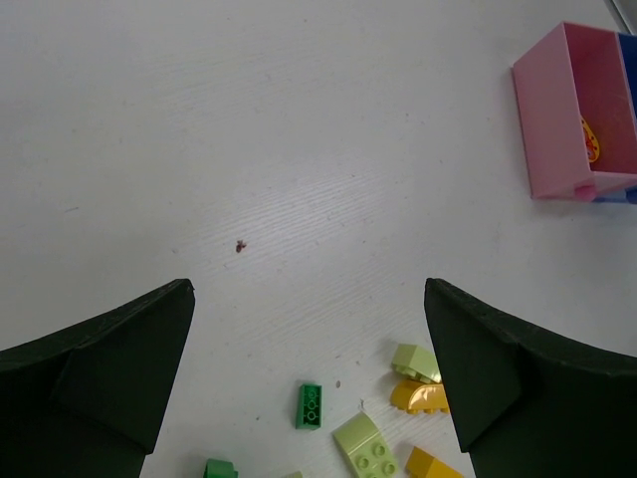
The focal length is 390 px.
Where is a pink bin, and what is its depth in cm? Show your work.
Pixel: (569, 79)
Edges: (563, 23), (590, 200)
Span in pixels = √((590 − 563)² + (200 − 23)²) = 179 px
Physical span ≈ 18.0 cm
Distance = focal length × physical span / span in pixels = 390 × 18.0 / 179 = 39.2 cm
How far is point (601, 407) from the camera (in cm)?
5.6
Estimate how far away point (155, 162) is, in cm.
32.0
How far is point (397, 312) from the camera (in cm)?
35.3
